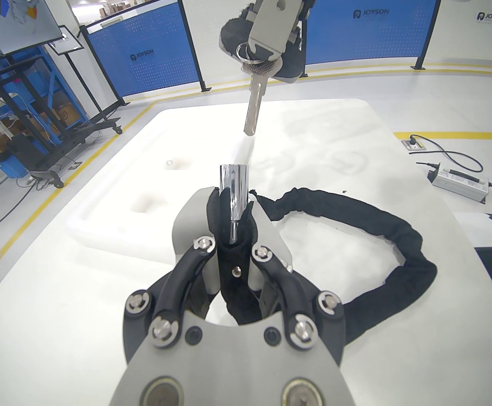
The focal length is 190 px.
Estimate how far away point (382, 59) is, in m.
2.213
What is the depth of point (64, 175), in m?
1.765
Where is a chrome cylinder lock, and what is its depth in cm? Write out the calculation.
Position in the image: (233, 185)
Opposite edges: (233, 164), (235, 241)
Size in the image = sqrt((235 - 233)^2 + (241 - 164)^2) = 77 px
Physical size ≈ 4.9 cm
Distance from the camera = focal length * physical size / size in the image = 190 * 4.9 / 77 = 12.1 cm
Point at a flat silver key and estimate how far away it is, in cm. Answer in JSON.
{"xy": [253, 103], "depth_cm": 10.8}
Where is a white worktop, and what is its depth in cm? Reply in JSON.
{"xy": [77, 307], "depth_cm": 19.2}
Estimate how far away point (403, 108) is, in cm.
154.8
